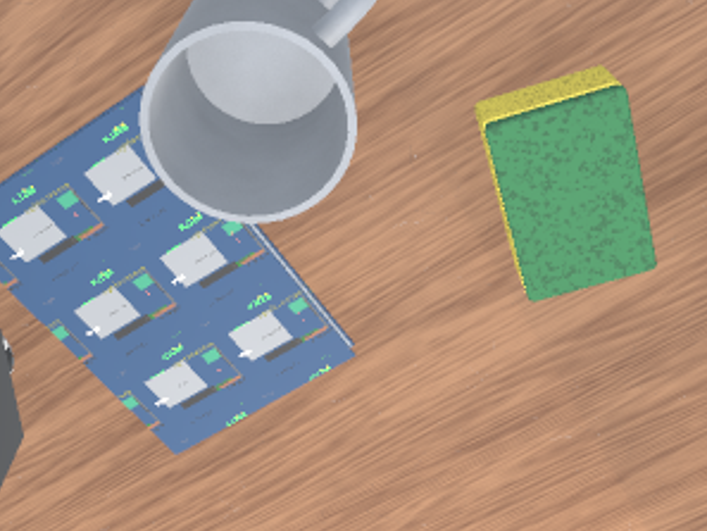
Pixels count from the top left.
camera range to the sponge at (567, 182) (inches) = 15
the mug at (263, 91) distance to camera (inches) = 15
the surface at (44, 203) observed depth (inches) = 15
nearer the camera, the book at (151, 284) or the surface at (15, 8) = surface at (15, 8)
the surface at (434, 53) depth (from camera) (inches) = 15
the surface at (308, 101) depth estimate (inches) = 15
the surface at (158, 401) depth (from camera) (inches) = 18
